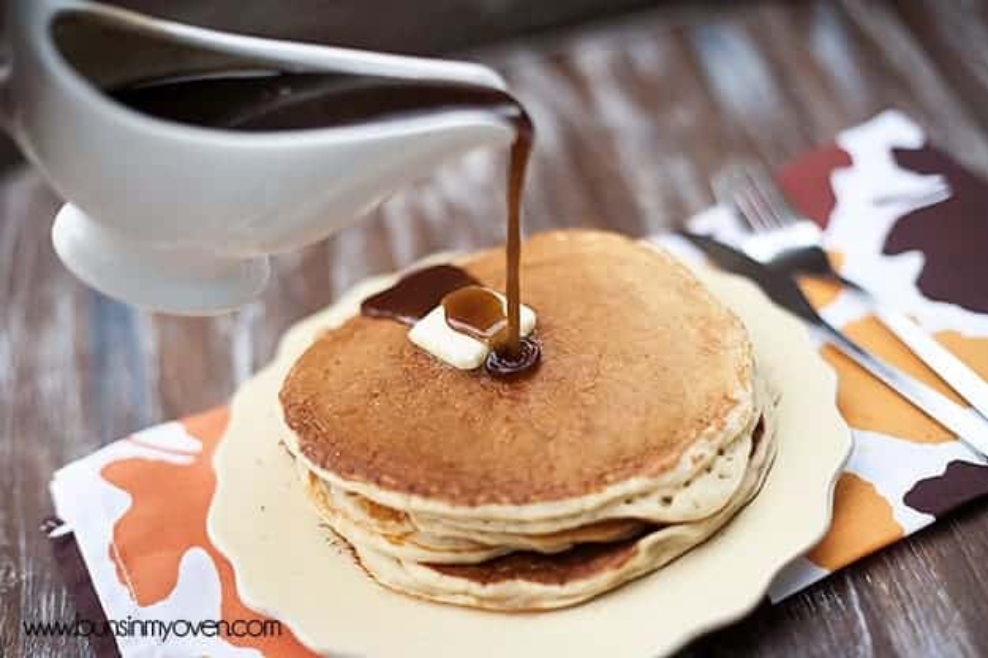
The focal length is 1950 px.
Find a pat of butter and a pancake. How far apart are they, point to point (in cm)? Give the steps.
Pat of butter: pixel (457, 340), depth: about 52.5 cm
Pancake: pixel (539, 435), depth: about 50.1 cm
Gap across the image: about 3.2 cm
Depth gap = 52.5 - 50.1 = 2.4 cm
Straight-line distance = sqrt(gap across the image^2 + depth gap^2) = sqrt(3.2^2 + 2.4^2) = 4.0 cm
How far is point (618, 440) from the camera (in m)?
0.50
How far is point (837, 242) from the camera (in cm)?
62.2
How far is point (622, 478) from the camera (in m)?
0.49
